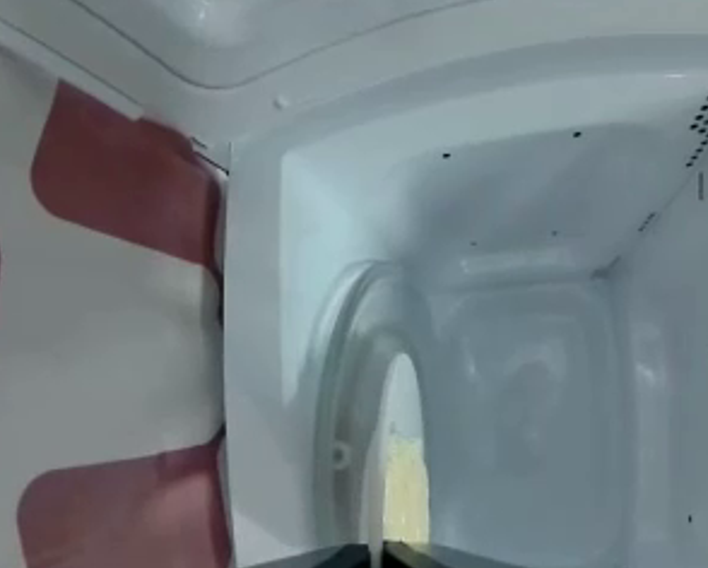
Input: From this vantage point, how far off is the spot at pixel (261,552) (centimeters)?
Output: Approx. 10.5 cm
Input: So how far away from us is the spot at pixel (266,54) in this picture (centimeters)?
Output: Approx. 10.9 cm
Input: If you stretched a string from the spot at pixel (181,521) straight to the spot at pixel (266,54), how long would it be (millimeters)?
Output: Approx. 167 mm
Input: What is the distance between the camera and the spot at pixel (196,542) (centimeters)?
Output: Approx. 11.6 cm
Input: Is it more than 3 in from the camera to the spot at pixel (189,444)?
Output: Yes
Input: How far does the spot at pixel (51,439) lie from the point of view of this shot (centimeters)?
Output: Approx. 8.5 cm
